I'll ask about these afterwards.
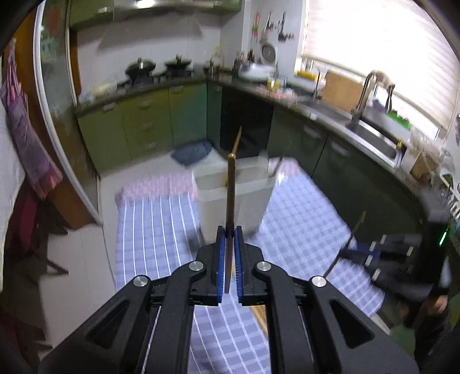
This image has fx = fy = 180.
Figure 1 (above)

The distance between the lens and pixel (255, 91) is 107.9 cm.
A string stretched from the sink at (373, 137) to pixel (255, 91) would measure 83.5 cm.
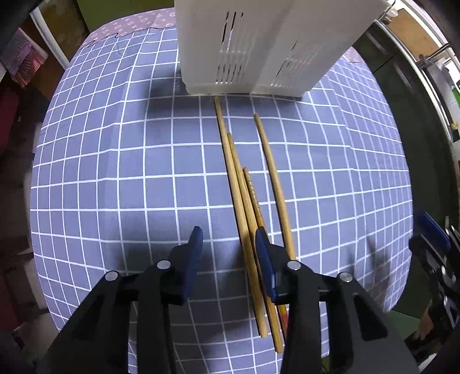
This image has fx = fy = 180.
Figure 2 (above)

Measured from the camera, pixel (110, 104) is 14.4 cm away.
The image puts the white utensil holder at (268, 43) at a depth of 9.4 cm.
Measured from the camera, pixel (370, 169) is 17.8 cm away.
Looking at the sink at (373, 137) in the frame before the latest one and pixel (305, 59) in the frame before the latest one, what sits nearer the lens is the sink at (373, 137) in the frame before the latest one.
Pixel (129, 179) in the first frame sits 155.3 cm from the camera.
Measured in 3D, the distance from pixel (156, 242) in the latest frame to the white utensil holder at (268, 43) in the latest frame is 17.8 cm.
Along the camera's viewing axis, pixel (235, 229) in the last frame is 14.5 cm out.
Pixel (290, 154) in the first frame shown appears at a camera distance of 106.3 cm.
